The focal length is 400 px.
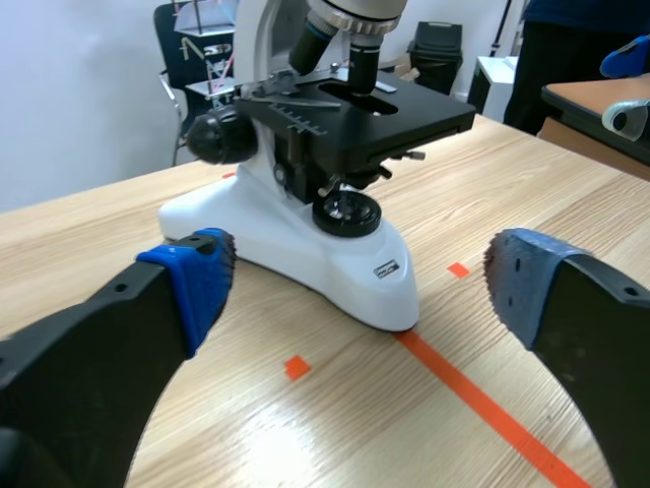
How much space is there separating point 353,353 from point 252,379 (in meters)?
0.089

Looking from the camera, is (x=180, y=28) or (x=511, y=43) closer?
(x=180, y=28)

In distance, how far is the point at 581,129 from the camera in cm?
91.1

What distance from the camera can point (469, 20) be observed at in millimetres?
2322

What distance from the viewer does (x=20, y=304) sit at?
1.225ft

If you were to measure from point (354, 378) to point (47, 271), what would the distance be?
333 mm

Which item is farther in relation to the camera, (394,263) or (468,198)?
(468,198)

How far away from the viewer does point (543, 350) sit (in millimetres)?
104

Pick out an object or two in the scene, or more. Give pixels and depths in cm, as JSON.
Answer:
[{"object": "microscope", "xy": [335, 255], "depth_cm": 35.0}]

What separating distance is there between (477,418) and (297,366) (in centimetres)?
14.8

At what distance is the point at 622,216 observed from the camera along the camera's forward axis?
537 mm

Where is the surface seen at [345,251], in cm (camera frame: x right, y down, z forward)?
(1.5, 0.0, 35.1)

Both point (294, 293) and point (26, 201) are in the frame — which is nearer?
point (294, 293)

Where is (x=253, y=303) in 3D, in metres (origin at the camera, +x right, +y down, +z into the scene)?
(-0.073, 0.051, 0.387)

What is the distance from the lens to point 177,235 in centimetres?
42.9

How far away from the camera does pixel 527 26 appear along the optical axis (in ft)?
3.887

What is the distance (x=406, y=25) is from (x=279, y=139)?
2175 mm

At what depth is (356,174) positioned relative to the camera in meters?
0.314
